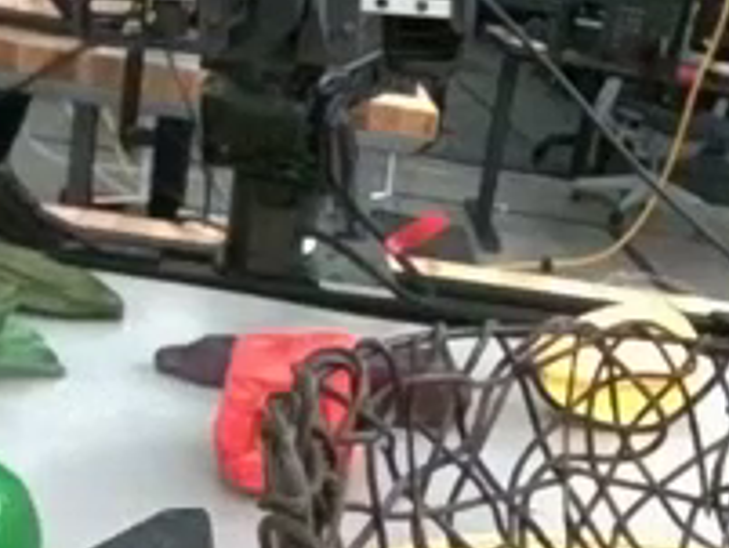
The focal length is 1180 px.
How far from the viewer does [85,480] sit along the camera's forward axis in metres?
0.500

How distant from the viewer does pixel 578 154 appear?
15.257ft

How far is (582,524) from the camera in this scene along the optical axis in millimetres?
437

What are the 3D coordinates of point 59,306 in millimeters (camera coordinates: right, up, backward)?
(-165, -19, -677)

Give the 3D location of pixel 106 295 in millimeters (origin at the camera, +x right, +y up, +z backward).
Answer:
(-142, -14, -687)

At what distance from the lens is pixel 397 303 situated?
29.62 inches

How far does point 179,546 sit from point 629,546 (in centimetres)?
38.0

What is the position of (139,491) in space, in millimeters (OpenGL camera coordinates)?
(-92, -91, -499)

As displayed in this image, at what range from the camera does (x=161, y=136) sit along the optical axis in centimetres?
177.9

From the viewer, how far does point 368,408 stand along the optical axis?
0.378 m

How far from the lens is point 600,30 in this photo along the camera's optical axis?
4.133 m

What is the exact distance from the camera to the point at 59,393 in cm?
58.1

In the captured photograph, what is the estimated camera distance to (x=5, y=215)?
737 mm
